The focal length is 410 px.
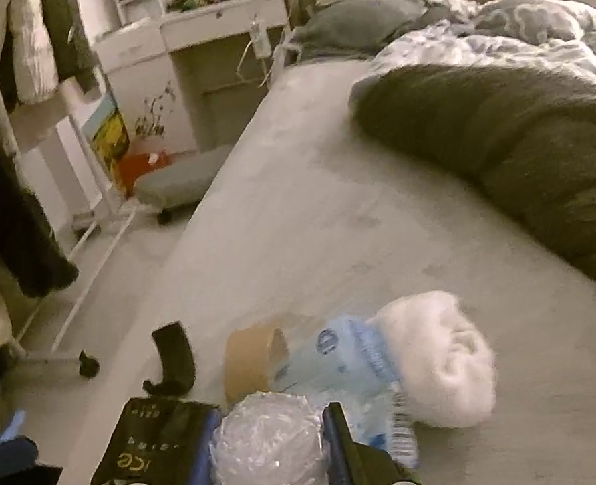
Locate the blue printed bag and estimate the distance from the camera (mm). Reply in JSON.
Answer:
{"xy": [352, 366], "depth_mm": 160}

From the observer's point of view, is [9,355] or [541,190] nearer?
[541,190]

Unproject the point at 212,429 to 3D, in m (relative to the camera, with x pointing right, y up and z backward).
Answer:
(-0.023, -0.050, -0.101)

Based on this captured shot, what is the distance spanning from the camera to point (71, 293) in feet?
3.456

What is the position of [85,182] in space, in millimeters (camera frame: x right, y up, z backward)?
(-758, 241, -1333)

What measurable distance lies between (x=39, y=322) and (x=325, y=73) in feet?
3.210

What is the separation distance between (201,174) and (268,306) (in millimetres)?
1164

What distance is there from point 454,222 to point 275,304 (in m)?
0.156

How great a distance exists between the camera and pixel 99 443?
19.5 cm

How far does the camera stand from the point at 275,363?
17.8 cm

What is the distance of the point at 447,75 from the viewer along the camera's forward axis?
32.9cm

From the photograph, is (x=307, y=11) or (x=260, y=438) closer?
(x=260, y=438)

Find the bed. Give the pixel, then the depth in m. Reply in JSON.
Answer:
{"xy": [594, 481], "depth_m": 0.124}

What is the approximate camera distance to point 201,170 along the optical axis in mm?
1380

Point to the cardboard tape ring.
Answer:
(252, 359)

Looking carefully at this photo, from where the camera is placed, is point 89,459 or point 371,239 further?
point 371,239

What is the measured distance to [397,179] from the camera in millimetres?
380

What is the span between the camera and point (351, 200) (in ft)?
1.185

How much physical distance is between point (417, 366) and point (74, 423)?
2.683 ft

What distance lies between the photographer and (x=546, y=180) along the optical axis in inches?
10.07
